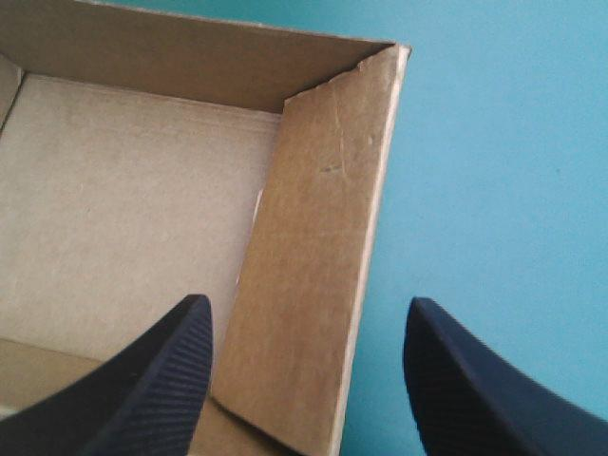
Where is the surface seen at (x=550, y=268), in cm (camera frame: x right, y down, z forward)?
(15.1, 3.8, 29.0)

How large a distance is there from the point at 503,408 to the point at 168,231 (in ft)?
0.880

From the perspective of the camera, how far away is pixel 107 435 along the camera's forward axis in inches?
2.46

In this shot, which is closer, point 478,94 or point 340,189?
point 340,189

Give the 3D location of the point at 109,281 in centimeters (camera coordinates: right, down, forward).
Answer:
(-12.5, 4.9, 30.6)

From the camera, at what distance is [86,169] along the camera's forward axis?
32.7 centimetres

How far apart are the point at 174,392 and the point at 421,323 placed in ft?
0.178

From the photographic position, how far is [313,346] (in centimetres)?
20.1

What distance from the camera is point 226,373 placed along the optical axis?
0.256 metres

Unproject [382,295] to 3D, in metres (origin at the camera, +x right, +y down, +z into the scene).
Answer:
(0.050, 0.056, 0.293)

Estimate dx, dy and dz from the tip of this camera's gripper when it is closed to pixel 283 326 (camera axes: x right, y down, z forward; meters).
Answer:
(-0.011, 0.026, 0.103)

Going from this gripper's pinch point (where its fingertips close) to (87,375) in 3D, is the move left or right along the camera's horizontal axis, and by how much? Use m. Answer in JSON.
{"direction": "left", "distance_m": 0.038}

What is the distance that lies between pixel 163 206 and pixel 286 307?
0.433 feet

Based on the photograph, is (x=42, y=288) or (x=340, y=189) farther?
(x=42, y=288)

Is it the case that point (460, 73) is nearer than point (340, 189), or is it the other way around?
point (340, 189)

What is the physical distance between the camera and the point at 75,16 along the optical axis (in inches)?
10.22

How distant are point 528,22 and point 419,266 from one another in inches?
7.54

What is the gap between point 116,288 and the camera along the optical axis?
0.304 m

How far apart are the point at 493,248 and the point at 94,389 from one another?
26.8cm

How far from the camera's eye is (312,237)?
0.231 m

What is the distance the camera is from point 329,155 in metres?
0.243

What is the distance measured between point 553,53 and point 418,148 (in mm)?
116

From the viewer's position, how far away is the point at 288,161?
28.0 cm

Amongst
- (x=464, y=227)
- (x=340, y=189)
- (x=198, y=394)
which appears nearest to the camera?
(x=198, y=394)

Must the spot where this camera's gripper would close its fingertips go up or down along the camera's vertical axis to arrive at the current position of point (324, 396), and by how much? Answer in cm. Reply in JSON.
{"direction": "down", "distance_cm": 4.3}

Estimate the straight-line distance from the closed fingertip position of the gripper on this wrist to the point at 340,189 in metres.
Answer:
0.111

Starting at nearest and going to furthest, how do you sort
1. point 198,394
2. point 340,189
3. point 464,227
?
point 198,394
point 340,189
point 464,227
